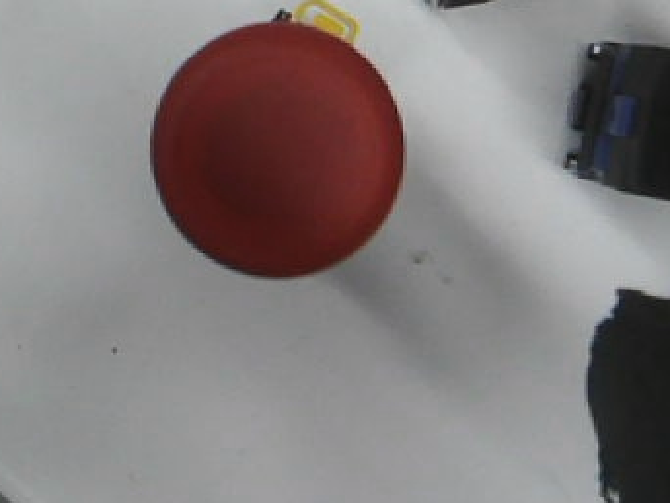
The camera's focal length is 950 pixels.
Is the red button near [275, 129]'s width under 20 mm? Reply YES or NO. NO
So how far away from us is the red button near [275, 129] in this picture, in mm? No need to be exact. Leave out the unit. 140
